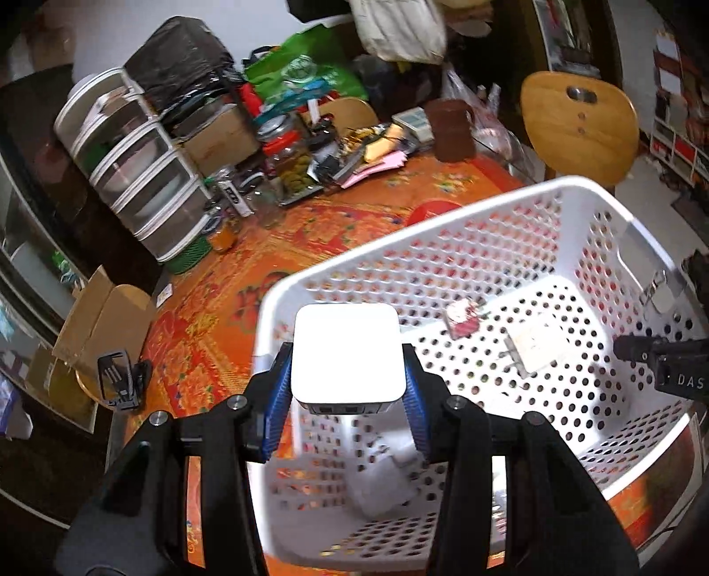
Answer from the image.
**Question:** Camera-wise, the surface at (306, 476) or the black clip at (121, 377), which is closer?
**Answer:** The surface at (306, 476), it seems.

**Question:** closer one? the white square box at (348, 352) / the red-orange patterned cloth at (336, 221)
**Answer:** The white square box sits closer.

**Question:** Tell me how far into the scene the surface at (203, 407) sits, measured from the camera.
**Answer:** Depth: 33.3 cm.

**Question:** Judging by depth only, is the surface at (404, 382) nearer to the viewer than the surface at (373, 472)? (yes/no)
**Answer:** Yes.

